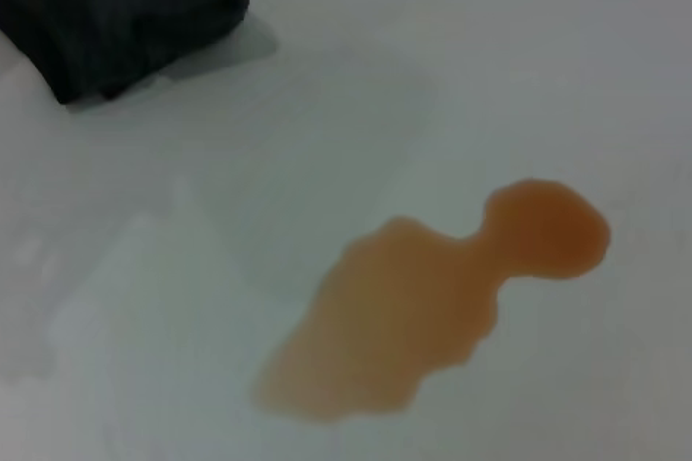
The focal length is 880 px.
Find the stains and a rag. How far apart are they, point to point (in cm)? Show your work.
Stains: pixel (425, 304), depth ≈ 28.5 cm
Rag: pixel (102, 26), depth ≈ 31.7 cm
Gap across the image ≈ 15.0 cm
Depth gap = 31.7 − 28.5 = 3.2 cm
Total distance = √(gap across the image² + depth gap²) = √(15.0² + 3.2²) = 15.3 cm
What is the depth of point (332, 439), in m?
0.267
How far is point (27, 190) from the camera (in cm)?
31.8
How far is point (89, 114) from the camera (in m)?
0.332
